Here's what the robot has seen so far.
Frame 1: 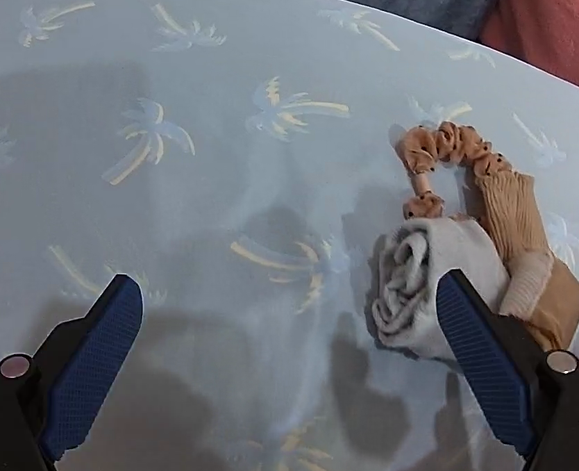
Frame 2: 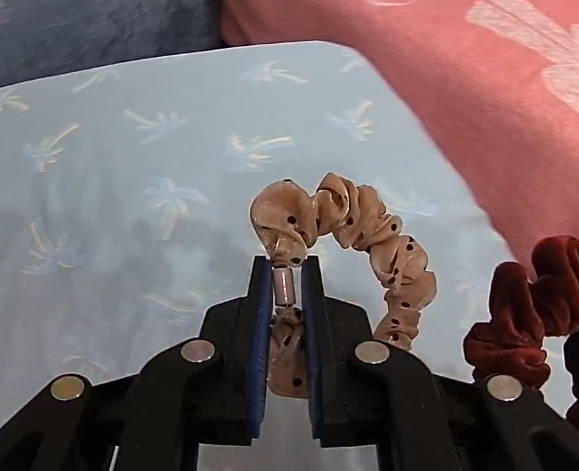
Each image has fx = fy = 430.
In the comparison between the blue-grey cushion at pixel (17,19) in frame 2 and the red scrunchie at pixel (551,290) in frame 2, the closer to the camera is the red scrunchie.
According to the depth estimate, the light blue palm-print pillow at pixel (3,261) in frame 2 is 0.240 metres from the camera.
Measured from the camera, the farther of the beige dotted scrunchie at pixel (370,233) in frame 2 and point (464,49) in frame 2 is point (464,49) in frame 2.
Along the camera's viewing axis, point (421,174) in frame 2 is 0.328 metres out.
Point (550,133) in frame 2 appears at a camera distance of 0.341 metres.
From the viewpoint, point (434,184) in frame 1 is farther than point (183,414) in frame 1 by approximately 0.069 metres.
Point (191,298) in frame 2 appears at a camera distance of 0.251 metres.
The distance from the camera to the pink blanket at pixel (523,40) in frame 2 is 0.396 metres.
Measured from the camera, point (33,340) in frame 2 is 0.219 metres away.
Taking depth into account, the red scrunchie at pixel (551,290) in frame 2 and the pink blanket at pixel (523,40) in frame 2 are 0.420 metres apart.
